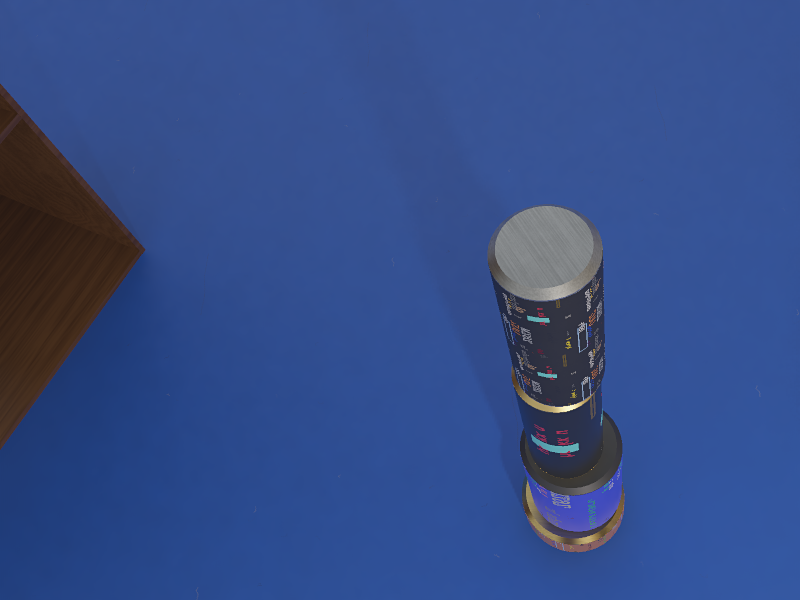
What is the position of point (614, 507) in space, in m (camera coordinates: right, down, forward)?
(0.172, 0.166, 0.674)

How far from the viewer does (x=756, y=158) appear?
0.87 metres

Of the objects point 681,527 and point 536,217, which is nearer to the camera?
point 536,217

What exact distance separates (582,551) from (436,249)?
346 mm

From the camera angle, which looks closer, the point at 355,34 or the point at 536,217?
the point at 536,217

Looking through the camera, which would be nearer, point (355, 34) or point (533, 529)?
point (533, 529)

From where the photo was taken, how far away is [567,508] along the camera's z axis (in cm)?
63.1

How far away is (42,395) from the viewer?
91.8 cm

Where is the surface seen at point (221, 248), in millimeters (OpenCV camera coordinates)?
(-204, -59, 964)

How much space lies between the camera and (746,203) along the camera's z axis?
84.6 centimetres

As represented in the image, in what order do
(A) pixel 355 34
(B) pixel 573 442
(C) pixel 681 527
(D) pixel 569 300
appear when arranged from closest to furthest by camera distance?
(D) pixel 569 300, (B) pixel 573 442, (C) pixel 681 527, (A) pixel 355 34

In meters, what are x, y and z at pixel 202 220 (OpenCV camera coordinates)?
(-0.232, -0.094, 0.991)

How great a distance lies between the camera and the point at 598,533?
688 millimetres

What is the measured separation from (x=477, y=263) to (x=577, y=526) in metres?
0.31

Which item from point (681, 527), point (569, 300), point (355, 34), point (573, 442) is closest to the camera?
point (569, 300)

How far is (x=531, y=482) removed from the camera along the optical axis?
632mm

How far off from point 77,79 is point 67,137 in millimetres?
106

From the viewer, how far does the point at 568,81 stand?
3.198 feet

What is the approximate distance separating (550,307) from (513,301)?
0.02 meters

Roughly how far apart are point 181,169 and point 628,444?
2.051 feet

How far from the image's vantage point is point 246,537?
0.79 metres

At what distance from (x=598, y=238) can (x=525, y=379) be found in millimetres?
113

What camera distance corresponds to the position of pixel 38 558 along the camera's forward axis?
823mm
